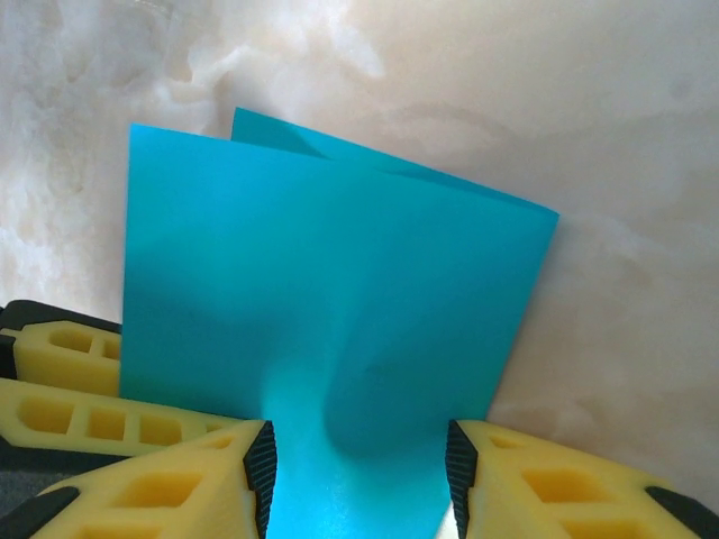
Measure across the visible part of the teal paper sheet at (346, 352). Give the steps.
Physical size ≈ 8.4 cm
Opposite edges: (124, 279), (490, 400)
Size in the image = √((490 − 124)² + (400 − 279)²) = 385 px
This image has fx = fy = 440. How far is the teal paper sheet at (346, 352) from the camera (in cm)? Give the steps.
Depth = focal length × physical size ÷ size in the image = 440 × 8.4 ÷ 385 = 9.6 cm
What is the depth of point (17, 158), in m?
0.225
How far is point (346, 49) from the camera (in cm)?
10.0
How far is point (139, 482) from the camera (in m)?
0.069
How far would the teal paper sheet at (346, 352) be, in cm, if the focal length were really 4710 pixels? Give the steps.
Depth = focal length × physical size ÷ size in the image = 4710 × 8.4 ÷ 385 = 102.8 cm
